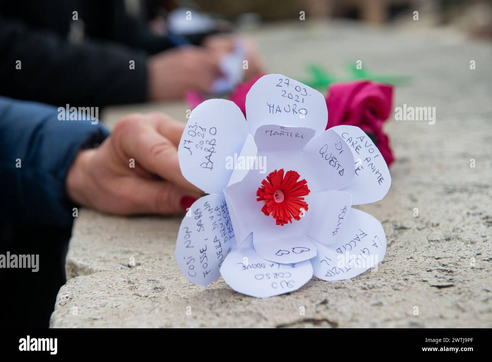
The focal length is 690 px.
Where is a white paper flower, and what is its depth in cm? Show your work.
Position in the image: (275, 188)
Opposite edges: (224, 100), (323, 278)
Span in pixels = sqrt((323 - 224)**2 + (278 - 100)**2) = 204 px
Physical span ~ 12.9 cm
Depth = focal length * physical span / span in pixels = 690 * 12.9 / 204 = 43.6 cm
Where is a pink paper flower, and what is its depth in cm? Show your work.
Position in the image: (361, 110)
Opposite edges: (336, 83), (393, 157)
Span in pixels = sqrt((393 - 336)**2 + (157 - 83)**2) = 93 px
Physical span ~ 7.7 cm
Depth = focal length * physical span / span in pixels = 690 * 7.7 / 93 = 57.1 cm
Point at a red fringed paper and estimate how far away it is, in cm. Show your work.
Position in the image: (283, 196)
Opposite edges: (280, 168), (285, 223)
Span in pixels = sqrt((285 - 280)**2 + (223 - 168)**2) = 55 px
Physical span ~ 3.4 cm
Depth = focal length * physical span / span in pixels = 690 * 3.4 / 55 = 42.7 cm
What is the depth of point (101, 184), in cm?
59.2
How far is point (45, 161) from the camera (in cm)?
61.0
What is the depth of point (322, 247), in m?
0.44
